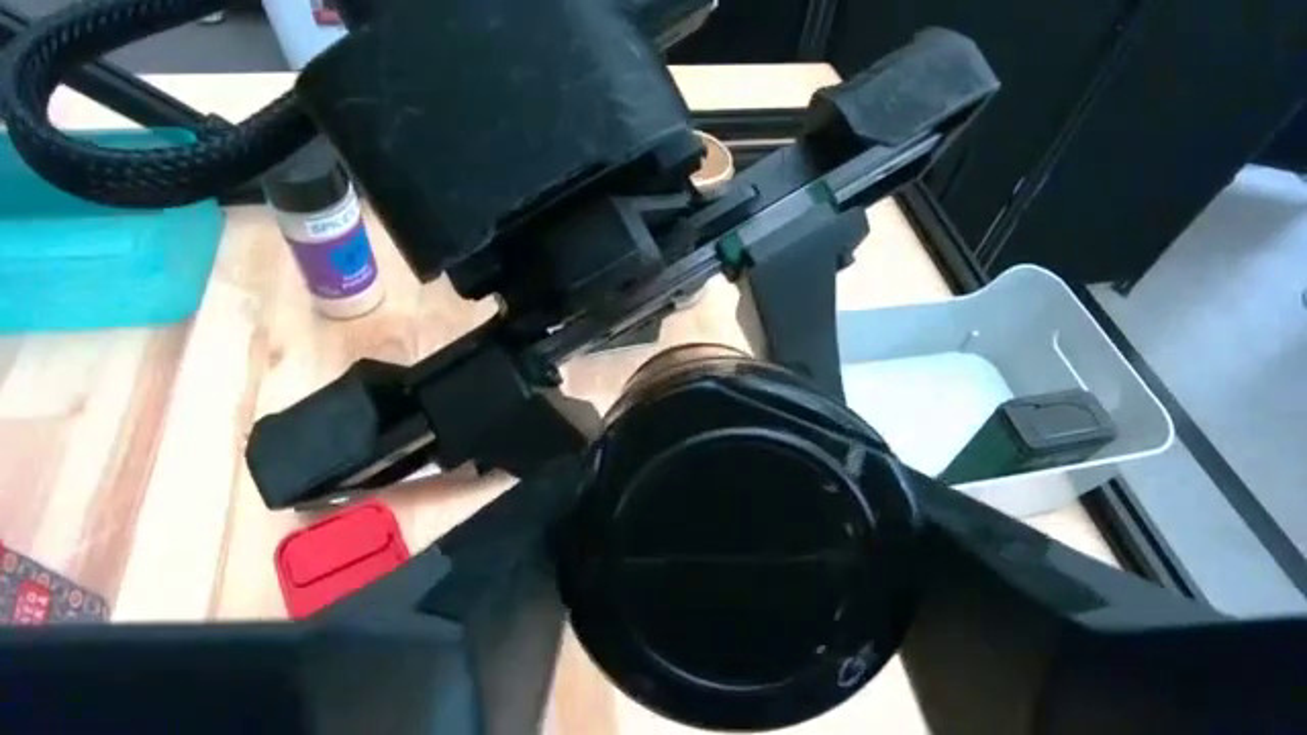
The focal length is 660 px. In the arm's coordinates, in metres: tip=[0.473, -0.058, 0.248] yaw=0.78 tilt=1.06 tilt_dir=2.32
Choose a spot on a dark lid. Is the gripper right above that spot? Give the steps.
Dark lid: pixel (307, 184)
Spot straight below the gripper: (722, 483)
Error right in the image: about -0.196 m
Error up in the image: about 0.253 m
Image right, in the arm's axes = (cos(yaw), sin(yaw)) = (cos(0.78), sin(0.78)) = (0.711, 0.703)
Image up, in the arm's axes = (-sin(yaw), cos(yaw)) = (-0.703, 0.711)
Move = error right * image right + error up * image up = -0.196 * (0.711, 0.703) + 0.253 * (-0.703, 0.711) = (-0.317, 0.042) m
New position = tip + move = (0.473, -0.058) + (-0.317, 0.042) = (0.156, -0.016) m
Length of the move = sqrt((-0.317)^2 + 0.042^2) = 0.320 m
Lined up (within 0.02 m)? 0.320 >= 0.02, so no
